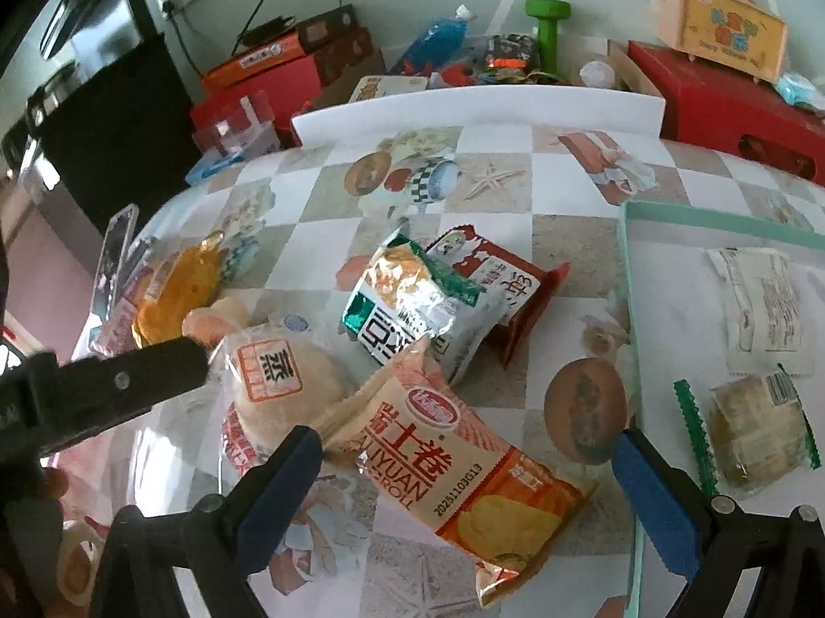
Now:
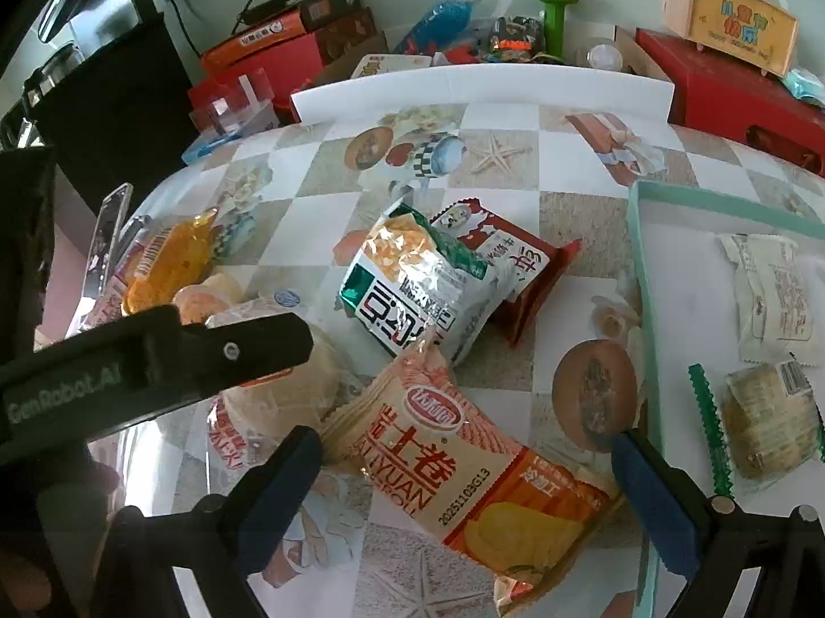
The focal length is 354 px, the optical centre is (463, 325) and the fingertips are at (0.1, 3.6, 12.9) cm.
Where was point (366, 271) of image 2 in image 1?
[367, 299]
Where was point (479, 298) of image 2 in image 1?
[471, 323]
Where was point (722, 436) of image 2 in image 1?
[708, 447]
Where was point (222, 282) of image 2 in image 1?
[230, 305]
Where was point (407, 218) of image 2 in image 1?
[404, 248]
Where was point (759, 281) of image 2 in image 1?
[747, 295]
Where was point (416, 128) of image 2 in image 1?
[413, 152]
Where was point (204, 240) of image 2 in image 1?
[212, 265]
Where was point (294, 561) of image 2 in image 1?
[303, 569]
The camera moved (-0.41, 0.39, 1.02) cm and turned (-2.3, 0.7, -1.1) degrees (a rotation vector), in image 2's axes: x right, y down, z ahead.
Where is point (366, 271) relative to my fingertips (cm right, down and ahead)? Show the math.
In image 1: (367, 299)
Lens distortion: too large to triangulate
Depth by eye ≈ 15.0 cm
Right of the camera ≈ -4.3 cm
Down from the camera ≈ -2.4 cm
Offset = (right, down, depth) - fingertips = (-4.3, -2.4, 15.0) - (0.1, 3.6, 12.9) = (-4.4, -6.0, 2.1) cm
Between the fingers? no
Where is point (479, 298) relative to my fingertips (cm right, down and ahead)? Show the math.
In image 1: (471, 323)
Lens distortion: small
Corrected for the turn = (471, 323) rotated by (2.3, -0.7, 1.1) degrees = (467, 309)
Disparity in x = 467 - 479 = -12 px
Pixels from centre = 467 - 463 = 4 px
Depth = (focal length * move right - pixels from centre * move ahead) / disparity = (354 * (-0.41) - 4 * 1.02) / (-12) = (-145.14 - 4.08) / (-12) = -149.22 / (-12) = 12.4 cm
Right of the camera = (x - centre x) * depth / focal length = (479 - 463) * 12.4 / 354 = 0.6 cm
Down from the camera = (y - centre y) * depth / focal length = (298 - 325) * 12.4 / 354 = -0.9 cm
Offset = (right, down, depth) - fingertips = (0.6, -0.9, 12.4) - (0.1, 3.6, 12.9) = (0.5, -4.5, -0.5) cm
Between the fingers? no
